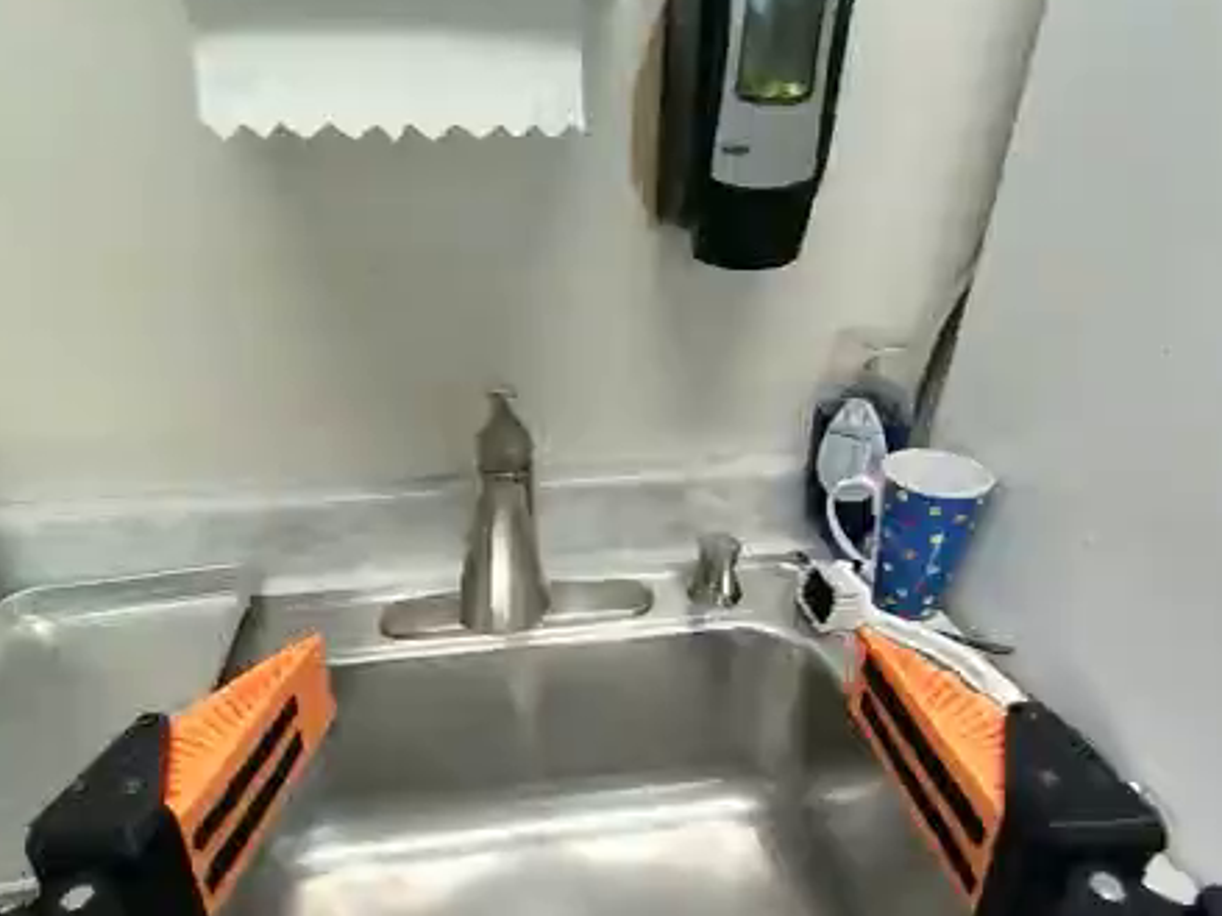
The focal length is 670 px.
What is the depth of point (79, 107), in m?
0.482
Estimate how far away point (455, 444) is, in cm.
66.6
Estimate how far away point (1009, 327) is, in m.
0.545
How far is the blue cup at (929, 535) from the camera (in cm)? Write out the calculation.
Physical size ≈ 7.6 cm
Edge pixels: (881, 514), (964, 551)
Apparent size = √((964 - 881)² + (551 - 514)²) = 91 px
Distance = focal length × physical size / apparent size = 670 × 7.6 / 91 = 56.0 cm
